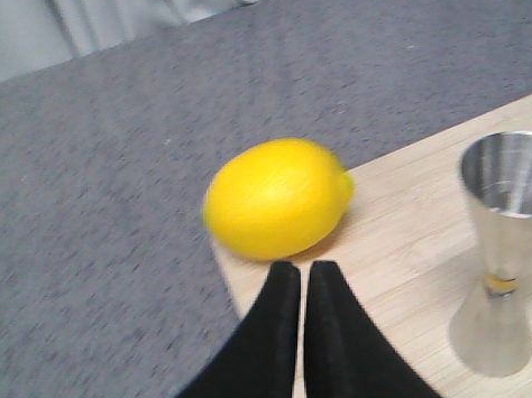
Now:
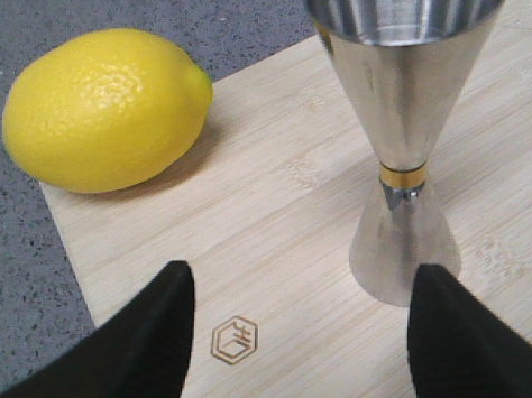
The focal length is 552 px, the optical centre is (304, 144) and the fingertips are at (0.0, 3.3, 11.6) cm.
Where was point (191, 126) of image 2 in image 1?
[335, 216]
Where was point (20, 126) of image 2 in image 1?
[223, 208]
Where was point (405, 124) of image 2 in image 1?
[511, 255]
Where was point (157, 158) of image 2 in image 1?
[310, 238]
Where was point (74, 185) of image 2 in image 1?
[252, 253]
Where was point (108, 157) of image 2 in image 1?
[280, 235]
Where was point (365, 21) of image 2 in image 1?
[490, 177]
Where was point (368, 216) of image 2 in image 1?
[468, 305]
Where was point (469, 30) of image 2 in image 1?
out of view
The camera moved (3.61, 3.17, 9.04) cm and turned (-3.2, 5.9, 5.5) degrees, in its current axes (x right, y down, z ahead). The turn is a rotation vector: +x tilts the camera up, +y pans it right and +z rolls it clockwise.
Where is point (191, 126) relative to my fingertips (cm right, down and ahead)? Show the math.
Match in image 1: (335, 216)
Lens distortion: small
With the camera's turn undone = (335, 216) rotated by (3.2, -5.9, -5.5) degrees = (283, 184)
Shift in x = 283 - 191 = 92 px
Pixels from centre = 283 - 304 = -21 px
Depth = (focal length · move right - pixels from centre · move ahead) / shift = (552 · 3.61 - (-21) · 9.04) / 92 = (1992.72 - (-189.84)) / 92 = 2182.56 / 92 = 23.7 cm
Right of the camera = (x - centre x) · depth / focal length = (191 - 304) · 23.7 / 552 = -4.9 cm
Down from the camera = (y - centre y) · depth / focal length = (126 - 144) · 23.7 / 552 = -0.8 cm
Offset = (right, down, depth) - fingertips = (-4.9, -0.8, 23.7) - (0.0, 3.3, 11.6) = (-4.9, -4.1, 12.1) cm
Between the fingers? no
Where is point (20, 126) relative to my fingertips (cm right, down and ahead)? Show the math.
Match in image 1: (223, 208)
Lens distortion: small
With the camera's turn undone = (223, 208) rotated by (3.2, -5.9, -5.5) degrees = (170, 188)
Shift in x = 170 - 20 = 150 px
Pixels from centre = 170 - 304 = -134 px
Depth = (focal length · move right - pixels from centre · move ahead) / shift = (552 · 3.61 - (-134) · 9.04) / 150 = (1992.72 - (-1211.36)) / 150 = 3204.08 / 150 = 21.4 cm
Right of the camera ≈ -10.9 cm
Down from the camera ≈ -0.7 cm
Offset = (right, down, depth) - fingertips = (-10.9, -0.7, 21.4) - (0.0, 3.3, 11.6) = (-10.9, -4.0, 9.8) cm
Between the fingers? no
